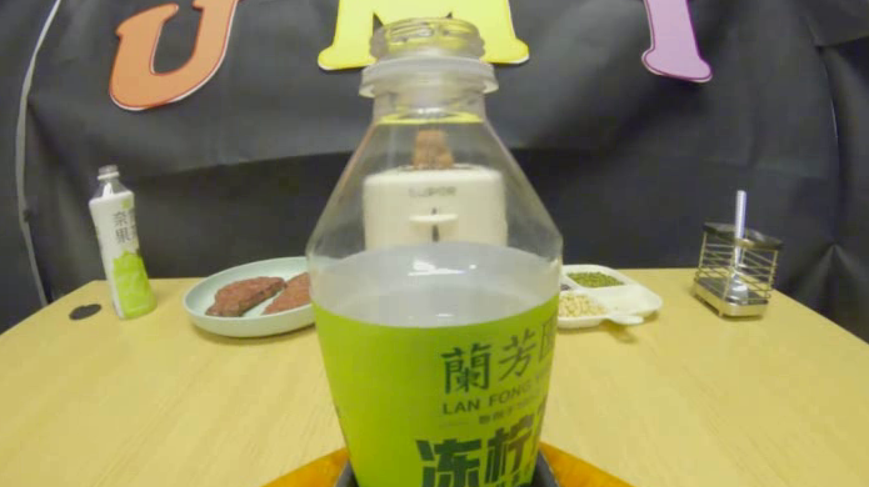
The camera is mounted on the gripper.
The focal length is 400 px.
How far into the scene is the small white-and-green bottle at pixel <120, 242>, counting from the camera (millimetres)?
349
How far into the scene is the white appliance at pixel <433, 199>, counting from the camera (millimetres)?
78
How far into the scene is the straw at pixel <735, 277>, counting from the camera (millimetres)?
365
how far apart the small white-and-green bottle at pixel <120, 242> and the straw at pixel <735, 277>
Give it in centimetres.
70.6
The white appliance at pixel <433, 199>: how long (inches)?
1.2
